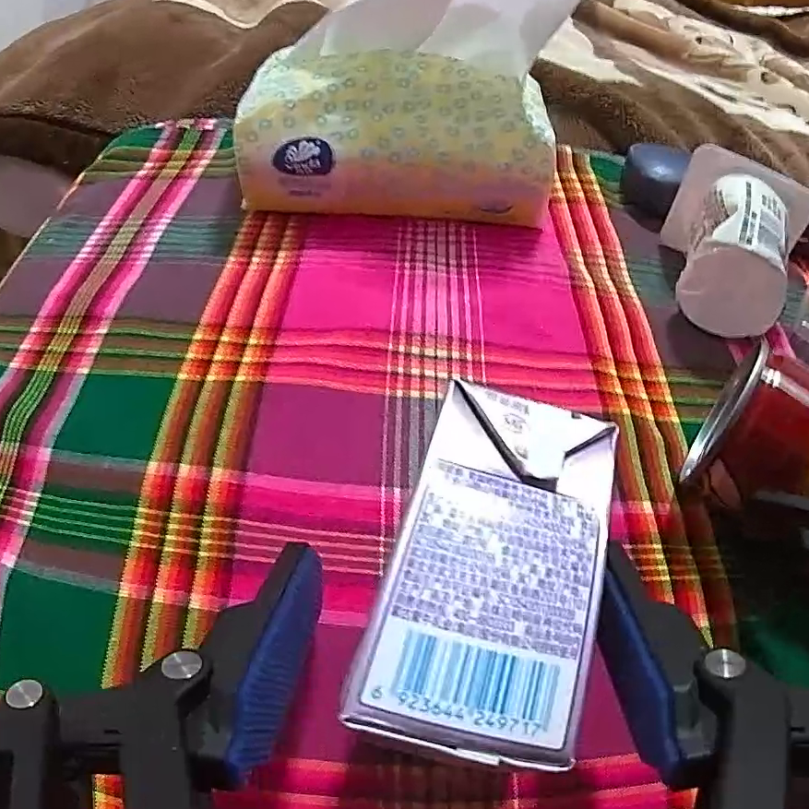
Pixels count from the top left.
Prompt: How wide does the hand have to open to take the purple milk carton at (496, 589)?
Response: 1.4 in

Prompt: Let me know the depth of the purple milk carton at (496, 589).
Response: 3.5 in

